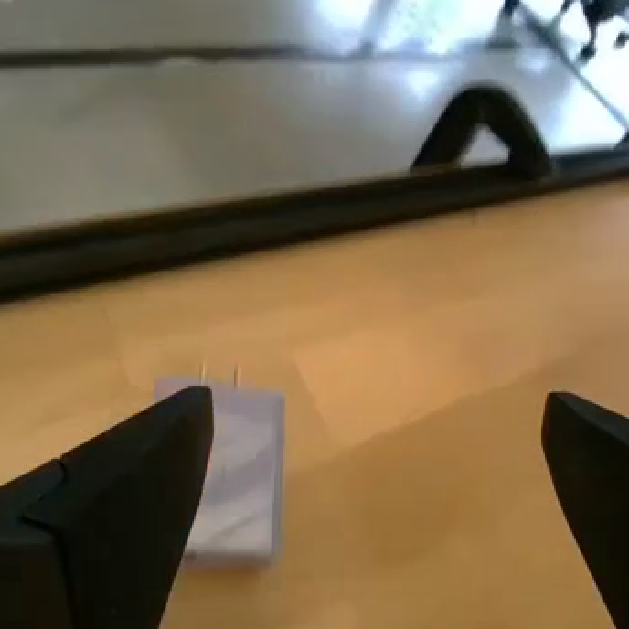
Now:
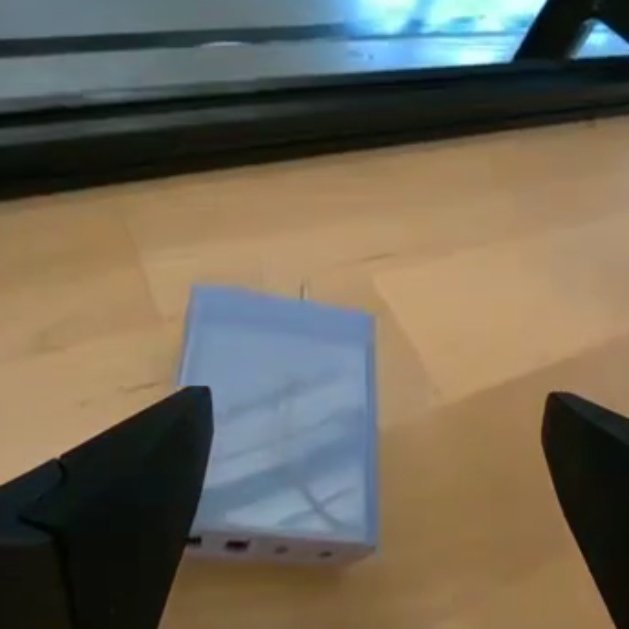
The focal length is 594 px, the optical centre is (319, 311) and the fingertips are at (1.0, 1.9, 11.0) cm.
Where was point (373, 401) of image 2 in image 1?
[281, 455]
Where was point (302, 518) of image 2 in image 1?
[218, 538]
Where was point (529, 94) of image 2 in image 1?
[422, 198]
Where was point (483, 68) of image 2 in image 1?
[385, 183]
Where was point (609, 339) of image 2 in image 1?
[468, 395]
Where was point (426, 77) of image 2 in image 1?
[342, 191]
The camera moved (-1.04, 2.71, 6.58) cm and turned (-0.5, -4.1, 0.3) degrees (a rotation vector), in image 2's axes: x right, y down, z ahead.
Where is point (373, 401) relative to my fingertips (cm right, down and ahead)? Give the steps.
In image 1: (281, 455)
Lens distortion: small
With the camera's turn undone = (281, 455) rotated by (0.5, 4.1, -0.3) degrees = (324, 449)
Parallax in x = 324 − 373 = -49 px
Pixels from centre = 324 − 319 = 5 px
Depth = (focal length × move right − pixels from centre × move ahead) / parallax = (594 × (-1.04) − 5 × 6.58) / (-49) = (-617.76 − 32.9) / (-49) = -650.66 / (-49) = 13.3 cm
Right of the camera = (x − centre x) × depth / focal length = (373 − 319) × 13.3 / 594 = 1.2 cm
Down from the camera = (y − centre y) × depth / focal length = (401 − 311) × 13.3 / 594 = 2.0 cm
Offset = (right, down, depth) − fingertips = (1.2, 2.0, 13.3) − (1.0, 1.9, 11.0) = (0.2, 0.1, 2.3) cm
Between the fingers? no
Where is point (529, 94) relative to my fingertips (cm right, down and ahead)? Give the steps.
In image 1: (422, 198)
Lens distortion: small
With the camera's turn undone = (422, 198) rotated by (0.5, 4.1, -0.3) degrees = (466, 190)
Parallax in y = 190 − 94 = 96 px
Pixels from centre = 190 − 311 = -121 px
Depth = (focal length × move down − pixels from centre × move ahead) / parallax = (594 × 2.71 − (-121) × 6.58) / 96 = (1609.74 − (-796.18)) / 96 = 2405.92 / 96 = 25.1 cm
Right of the camera = (x − centre x) × depth / focal length = (529 − 319) × 25.1 / 594 = 8.9 cm
Down from the camera = (y − centre y) × depth / focal length = (94 − 311) × 25.1 / 594 = -9.2 cm
Offset = (right, down, depth) − fingertips = (8.9, -9.2, 25.1) − (1.0, 1.9, 11.0) = (7.9, -11.1, 14.1) cm
Between the fingers? no
